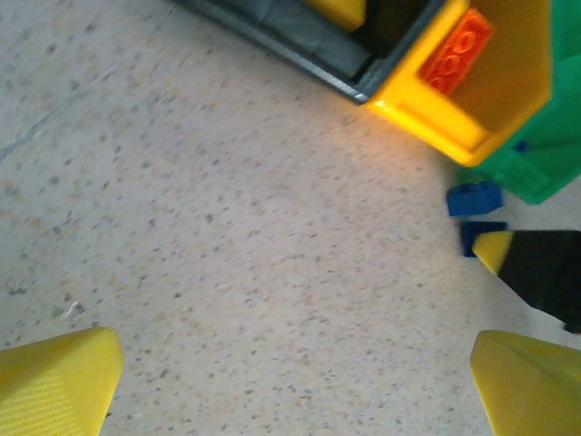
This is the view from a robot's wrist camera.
Judging by the image, how wide do you think the blue lego near <468, 199> is?
(A) 1.0 in
(B) 0.5 in
(A) 1.0 in
How far is the blue lego near <468, 199> from where the picture was taken?
(A) 21.2 in
(B) 11.1 in
(B) 11.1 in
